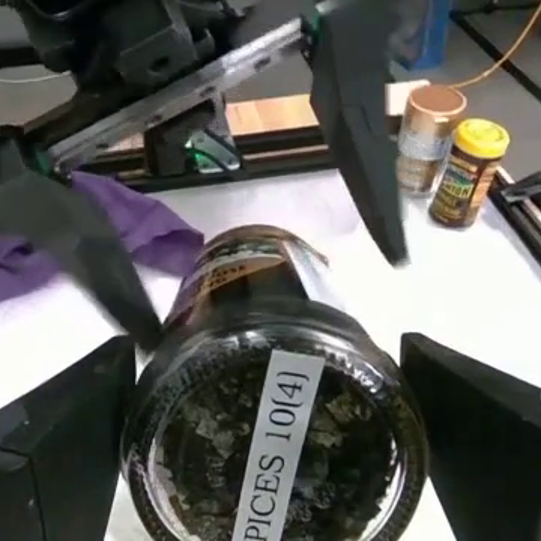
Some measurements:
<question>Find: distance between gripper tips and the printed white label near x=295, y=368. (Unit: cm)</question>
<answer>3.0 centimeters away.</answer>
